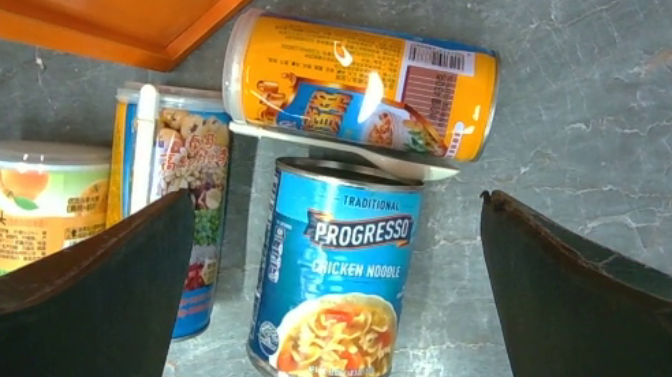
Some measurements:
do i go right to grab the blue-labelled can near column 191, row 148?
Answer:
no
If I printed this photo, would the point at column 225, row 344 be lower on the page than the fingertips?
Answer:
yes
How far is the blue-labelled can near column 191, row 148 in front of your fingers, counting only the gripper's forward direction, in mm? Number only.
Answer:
105
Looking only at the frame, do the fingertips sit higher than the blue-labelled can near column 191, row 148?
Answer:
no
